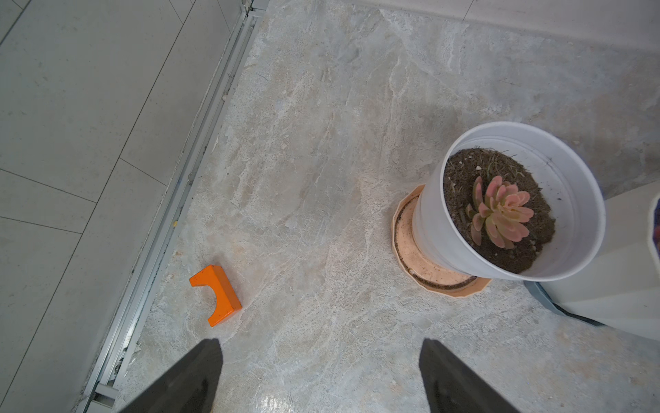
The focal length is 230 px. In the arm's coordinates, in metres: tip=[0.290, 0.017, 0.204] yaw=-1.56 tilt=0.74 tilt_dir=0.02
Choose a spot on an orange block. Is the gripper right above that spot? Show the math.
Orange block: at (211, 277)
Where the gripper would land: (322, 306)
Offset right in the picture ~ -0.128 m
Offset up in the picture ~ 0.033 m
Picture right, in the arm's axes = (cos(yaw), sin(yaw)) = (cos(-1.56), sin(-1.56)) = (0.011, -1.000)
Picture up, in the arm's axes = (-sin(yaw), cos(yaw)) = (1.000, 0.011)
Move = offset right * picture right + offset up * picture up = -0.128 * (0.011, -1.000) + 0.033 * (1.000, 0.011) = (0.032, 0.128) m
Target = tip + move = (0.290, 0.017) + (0.032, 0.128) = (0.322, 0.145) m
Distance to move = sqrt(0.032**2 + 0.128**2) = 0.132 m
Lined up (within 0.02 m)? 0.132 >= 0.02, so no
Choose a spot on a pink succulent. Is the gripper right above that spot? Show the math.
Pink succulent: at (500, 211)
Where the gripper would land: (322, 306)
Offset right in the picture ~ 0.160 m
Offset up in the picture ~ 0.083 m
Picture right, in the arm's axes = (cos(yaw), sin(yaw)) = (cos(-1.56), sin(-1.56)) = (0.011, -1.000)
Picture up, in the arm's axes = (-sin(yaw), cos(yaw)) = (1.000, 0.011)
Move = offset right * picture right + offset up * picture up = 0.160 * (0.011, -1.000) + 0.083 * (1.000, 0.011) = (0.085, -0.159) m
Target = tip + move = (0.290, 0.017) + (0.085, -0.159) = (0.375, -0.142) m
Distance to move = sqrt(0.085**2 + (-0.159)**2) = 0.180 m
Lined up (within 0.02 m)? 0.180 >= 0.02, so no
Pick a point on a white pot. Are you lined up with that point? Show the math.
White pot: at (562, 175)
Where the gripper would land: (322, 306)
Offset right in the picture ~ 0.218 m
Offset up in the picture ~ 0.114 m
Picture right, in the arm's axes = (cos(yaw), sin(yaw)) = (cos(-1.56), sin(-1.56)) = (0.011, -1.000)
Picture up, in the arm's axes = (-sin(yaw), cos(yaw)) = (1.000, 0.011)
Move = offset right * picture right + offset up * picture up = 0.218 * (0.011, -1.000) + 0.114 * (1.000, 0.011) = (0.116, -0.217) m
Target = tip + move = (0.290, 0.017) + (0.116, -0.217) = (0.406, -0.200) m
Distance to move = sqrt(0.116**2 + (-0.217)**2) = 0.246 m
Lined up (within 0.02 m)? 0.246 >= 0.02, so no
